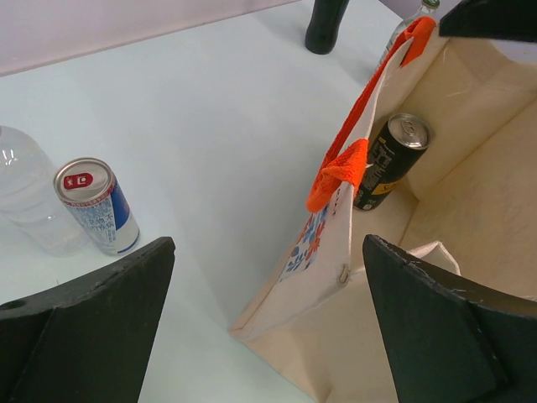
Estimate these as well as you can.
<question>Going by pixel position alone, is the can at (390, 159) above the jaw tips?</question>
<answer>yes</answer>
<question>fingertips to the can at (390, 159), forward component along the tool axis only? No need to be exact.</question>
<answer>21 cm</answer>
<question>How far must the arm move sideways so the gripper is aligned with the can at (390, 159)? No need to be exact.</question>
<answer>15 cm right</answer>
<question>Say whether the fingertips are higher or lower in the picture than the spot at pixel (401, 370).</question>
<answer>higher</answer>
